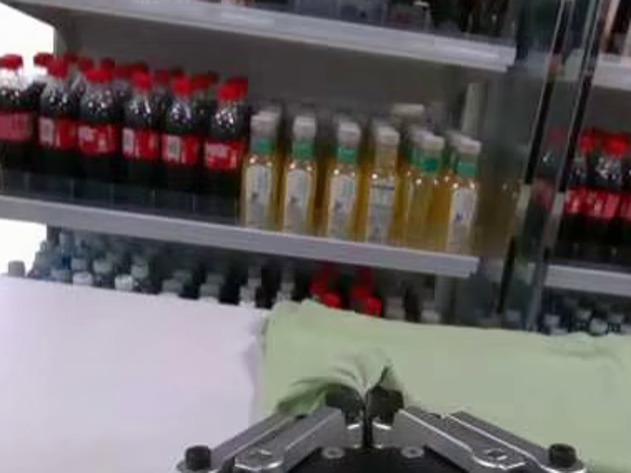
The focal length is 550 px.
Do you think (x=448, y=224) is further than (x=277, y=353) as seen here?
Yes

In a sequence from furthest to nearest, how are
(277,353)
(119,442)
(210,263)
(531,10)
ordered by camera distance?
1. (210,263)
2. (531,10)
3. (277,353)
4. (119,442)

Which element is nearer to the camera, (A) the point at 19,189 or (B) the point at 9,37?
(A) the point at 19,189

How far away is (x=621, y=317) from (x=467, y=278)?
401 millimetres

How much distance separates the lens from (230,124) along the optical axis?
0.950 metres

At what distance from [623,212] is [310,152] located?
0.583m

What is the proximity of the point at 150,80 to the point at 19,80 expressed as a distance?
0.705 ft

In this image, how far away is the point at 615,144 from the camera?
98.2 cm

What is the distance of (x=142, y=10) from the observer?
0.910 meters

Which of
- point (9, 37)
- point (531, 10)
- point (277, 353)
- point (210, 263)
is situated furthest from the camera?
point (9, 37)

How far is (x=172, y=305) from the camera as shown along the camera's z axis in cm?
42.5

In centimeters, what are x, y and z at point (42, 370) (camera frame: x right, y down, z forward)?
(-15.9, 7.8, 31.8)

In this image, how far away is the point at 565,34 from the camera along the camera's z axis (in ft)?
2.663

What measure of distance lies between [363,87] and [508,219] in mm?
518

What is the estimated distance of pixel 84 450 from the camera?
0.257 m

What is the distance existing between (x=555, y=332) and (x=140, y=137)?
884 millimetres

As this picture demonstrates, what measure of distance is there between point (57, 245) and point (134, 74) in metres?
0.437

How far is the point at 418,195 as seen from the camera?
3.215 feet

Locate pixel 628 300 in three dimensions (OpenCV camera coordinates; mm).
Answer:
(719, 147, 1233)

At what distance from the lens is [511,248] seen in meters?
0.896

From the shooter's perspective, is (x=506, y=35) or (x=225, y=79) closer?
(x=506, y=35)

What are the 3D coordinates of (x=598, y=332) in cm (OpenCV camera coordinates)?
(56.8, 19.2, 107.5)

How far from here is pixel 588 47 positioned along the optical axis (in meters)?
0.781
